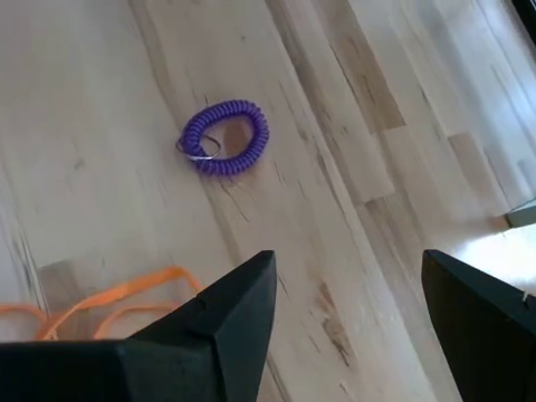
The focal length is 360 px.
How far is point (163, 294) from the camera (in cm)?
17.5
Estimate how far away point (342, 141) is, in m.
0.27
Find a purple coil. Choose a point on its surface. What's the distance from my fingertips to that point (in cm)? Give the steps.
Where the fingertips would meet: pixel (358, 261), depth ~ 10.9 cm
Purple coil: pixel (231, 109), depth ~ 21.8 cm
Ahead = object depth - fingertip depth = 21.8 - 10.9 = 10.9 cm
Right of the fingertips ~ -6.6 cm
Down from the fingertips ~ -7.3 cm
Total distance = sqrt(ahead**2 + right**2 + down**2) = sqrt(10.9**2 + (-6.6)**2 + (-7.3)**2) = 14.7 cm
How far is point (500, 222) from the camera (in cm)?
33.1
